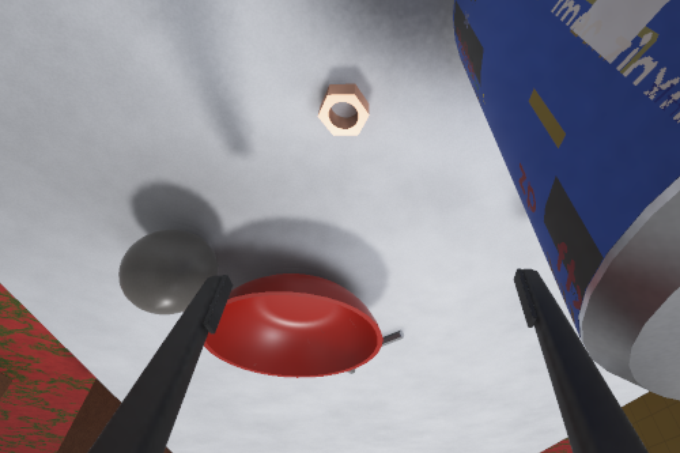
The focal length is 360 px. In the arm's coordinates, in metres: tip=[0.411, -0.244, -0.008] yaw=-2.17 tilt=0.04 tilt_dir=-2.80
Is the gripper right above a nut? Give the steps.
Nut: at (339, 121)
Spot straight below the gripper: (372, 199)
Offset right in the image ≈ -0.010 m
Offset up in the image ≈ 0.043 m
Image right, in the arm's axes = (cos(yaw), sin(yaw)) = (cos(-2.17), sin(-2.17)) = (-0.564, -0.826)
Image up, in the arm's axes = (-sin(yaw), cos(yaw)) = (0.826, -0.564)
Move = offset right * image right + offset up * image up = -0.010 * (-0.564, -0.826) + 0.043 * (0.826, -0.564) = (0.041, -0.016) m
Target = tip + move = (0.411, -0.244) + (0.041, -0.016) = (0.452, -0.260) m
Distance to move = sqrt(0.041^2 + (-0.016)^2) = 0.044 m
Lined up (within 0.02 m)? 0.044 >= 0.02, so no
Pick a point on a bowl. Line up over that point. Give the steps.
Bowl: at (295, 328)
Spot straight below the gripper: (372, 199)
Offset right in the image ≈ -0.058 m
Offset up in the image ≈ -0.108 m
Image right, in the arm's axes = (cos(yaw), sin(yaw)) = (cos(-2.17), sin(-2.17)) = (-0.564, -0.826)
Image up, in the arm's axes = (-sin(yaw), cos(yaw)) = (0.826, -0.564)
Move = offset right * image right + offset up * image up = -0.058 * (-0.564, -0.826) + (-0.108) * (0.826, -0.564) = (-0.056, 0.109) m
Target = tip + move = (0.411, -0.244) + (-0.056, 0.109) = (0.355, -0.135) m
Distance to move = sqrt((-0.056)^2 + 0.109^2) = 0.123 m
Already lined up (within 0.02 m)? 0.123 >= 0.02, so no
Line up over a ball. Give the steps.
Ball: at (166, 271)
Spot straight below the gripper: (372, 199)
Offset right in the image ≈ -0.087 m
Offset up in the image ≈ -0.009 m
Image right, in the arm's axes = (cos(yaw), sin(yaw)) = (cos(-2.17), sin(-2.17)) = (-0.564, -0.826)
Image up, in the arm's axes = (-sin(yaw), cos(yaw)) = (0.826, -0.564)
Move = offset right * image right + offset up * image up = -0.087 * (-0.564, -0.826) + (-0.009) * (0.826, -0.564) = (0.042, 0.077) m
Target = tip + move = (0.411, -0.244) + (0.042, 0.077) = (0.453, -0.167) m
Distance to move = sqrt(0.042^2 + 0.077^2) = 0.088 m
Already lined up (within 0.02 m)? 0.088 >= 0.02, so no
